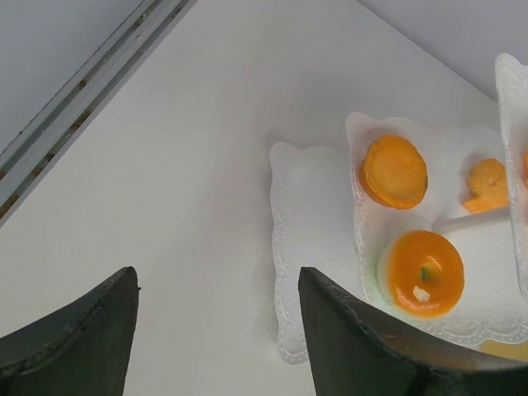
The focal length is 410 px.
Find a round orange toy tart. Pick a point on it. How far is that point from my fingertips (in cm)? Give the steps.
Where the fingertips would meet: pixel (218, 276), depth ≈ 14.9 cm
Round orange toy tart: pixel (421, 271), depth ≈ 30.8 cm
Ahead = object depth - fingertip depth = 30.8 - 14.9 = 15.9 cm
Right of the fingertips ≈ 15.4 cm
Down from the fingertips ≈ 1.5 cm
Distance = sqrt(ahead^2 + right^2 + down^2) = sqrt(15.9^2 + 15.4^2 + 1.5^2) = 22.2 cm
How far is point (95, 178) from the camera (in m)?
0.43
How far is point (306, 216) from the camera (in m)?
0.46
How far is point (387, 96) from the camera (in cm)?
55.2
